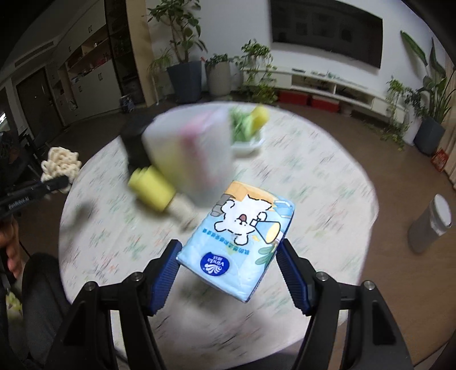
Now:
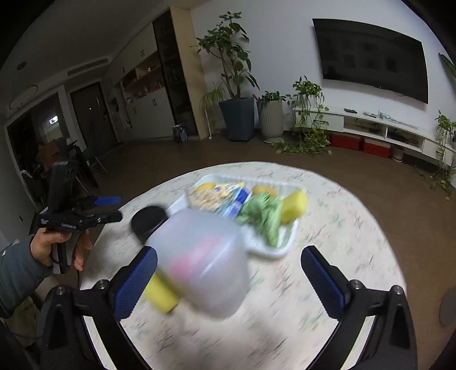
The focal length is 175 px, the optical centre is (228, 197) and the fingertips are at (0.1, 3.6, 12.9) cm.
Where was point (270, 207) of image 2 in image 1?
[243, 115]
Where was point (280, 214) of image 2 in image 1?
[252, 120]
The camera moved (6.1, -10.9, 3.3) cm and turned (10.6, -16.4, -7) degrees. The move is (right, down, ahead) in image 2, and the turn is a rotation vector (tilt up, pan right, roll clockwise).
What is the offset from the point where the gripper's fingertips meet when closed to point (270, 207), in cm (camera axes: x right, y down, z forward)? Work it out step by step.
Match in image 1: (243, 115)
Lens distortion: too large to triangulate
Depth by eye ~ 29.5 cm
Right of the camera = (x - centre x) * depth / focal length = (270 - 228) * 29.5 / 175 = 7.1 cm
Down from the camera = (y - centre y) * depth / focal length = (207 - 197) * 29.5 / 175 = 1.7 cm
From the fingertips = (right, down, depth) - fingertips = (7.1, 1.7, 29.5) - (0.1, 3.6, 12.9) = (7.0, -1.9, 16.6) cm
If I closed now, would that point be between the fingertips? no
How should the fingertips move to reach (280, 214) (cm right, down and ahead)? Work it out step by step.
Match in image 1: (252, 120)
Lens distortion: too large to triangulate
Depth by eye ~ 28.8 cm
Right of the camera ~ 8.9 cm
Down from the camera ~ 2.9 cm
From the fingertips = (right, down, depth) - fingertips = (8.9, 2.9, 28.8) - (0.1, 3.6, 12.9) = (8.8, -0.7, 15.9) cm
If I closed now, would that point be between the fingertips? no
